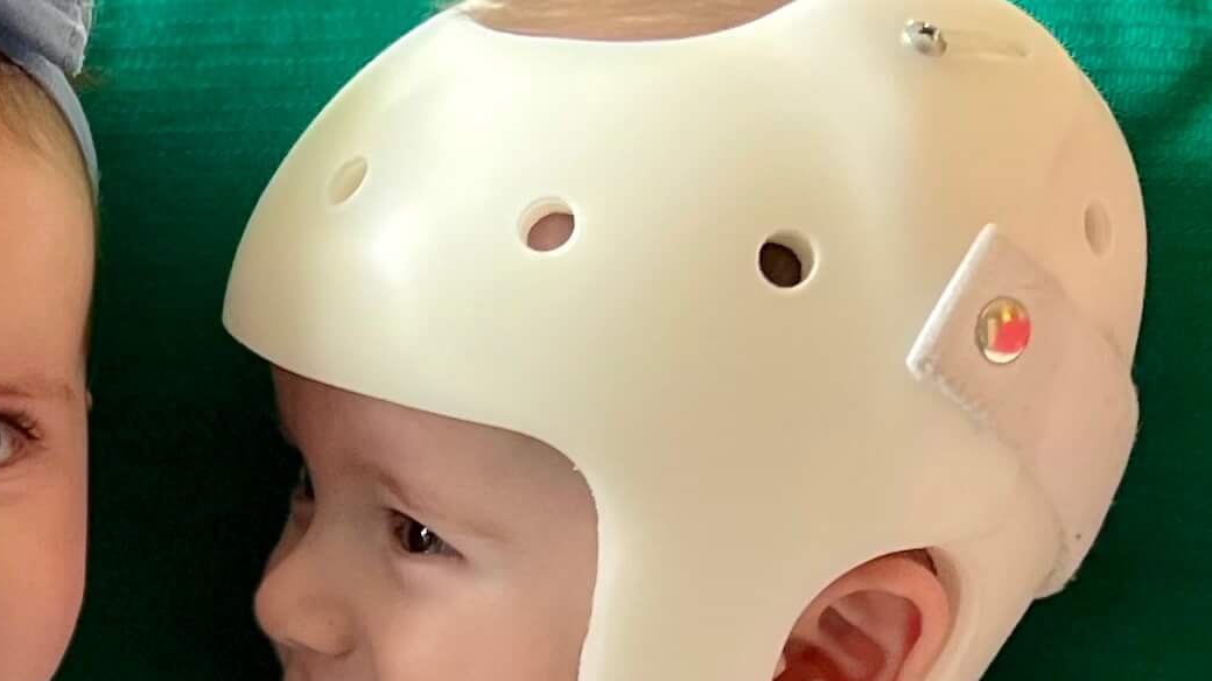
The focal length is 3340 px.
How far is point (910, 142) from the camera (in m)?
0.639
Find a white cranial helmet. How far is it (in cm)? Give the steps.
Position in the image: (734, 353)
Opposite edges: (266, 188), (1130, 412)
Size in pixels = √((1130 - 266)² + (412 - 188)²) = 893 px
Actual size ≈ 17.3 cm
Depth = focal length × actual size / size in pixels = 3340 × 17.3 / 893 = 64.7 cm
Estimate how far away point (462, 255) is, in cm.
64.7
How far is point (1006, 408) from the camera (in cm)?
64.8
